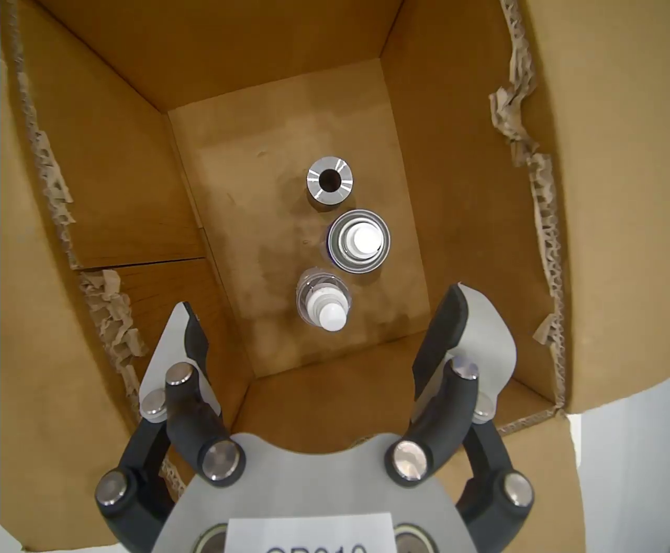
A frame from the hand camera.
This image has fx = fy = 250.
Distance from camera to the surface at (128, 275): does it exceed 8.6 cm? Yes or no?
Yes
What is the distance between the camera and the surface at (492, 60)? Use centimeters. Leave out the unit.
13.0
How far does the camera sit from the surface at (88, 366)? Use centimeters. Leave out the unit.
11.7
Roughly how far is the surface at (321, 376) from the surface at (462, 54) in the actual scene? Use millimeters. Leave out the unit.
290
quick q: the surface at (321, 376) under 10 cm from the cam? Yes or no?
No
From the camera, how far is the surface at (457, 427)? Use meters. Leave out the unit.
0.067
